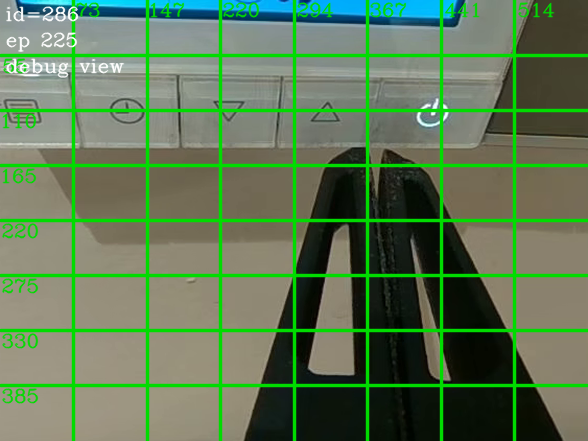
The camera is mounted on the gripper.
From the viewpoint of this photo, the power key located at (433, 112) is 113 mm away.
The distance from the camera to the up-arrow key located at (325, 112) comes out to 111 mm.
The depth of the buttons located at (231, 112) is 110 mm.
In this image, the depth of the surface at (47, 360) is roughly 188 mm.
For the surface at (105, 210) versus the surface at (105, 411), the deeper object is the surface at (105, 411).
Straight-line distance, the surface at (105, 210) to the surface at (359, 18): 75 mm.
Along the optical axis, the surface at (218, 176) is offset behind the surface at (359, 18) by 44 mm.
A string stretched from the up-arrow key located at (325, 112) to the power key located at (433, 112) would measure 18 mm.
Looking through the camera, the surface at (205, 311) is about 178 mm away.
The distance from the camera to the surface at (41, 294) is 167 mm.
